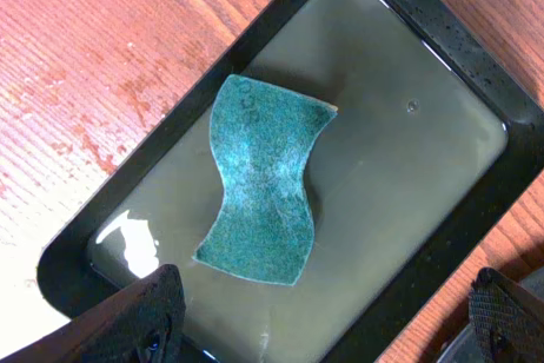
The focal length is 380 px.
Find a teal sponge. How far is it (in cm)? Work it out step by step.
Position in the image: (263, 179)
Opposite edges: (243, 279), (279, 86)
Apparent size = √((279 − 243)² + (279 − 86)²) = 196 px
Physical size ≈ 11.7 cm
Distance = focal length × physical size / apparent size = 380 × 11.7 / 196 = 22.7 cm
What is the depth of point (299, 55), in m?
0.252
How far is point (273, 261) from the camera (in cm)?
23.3
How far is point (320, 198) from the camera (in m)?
0.261
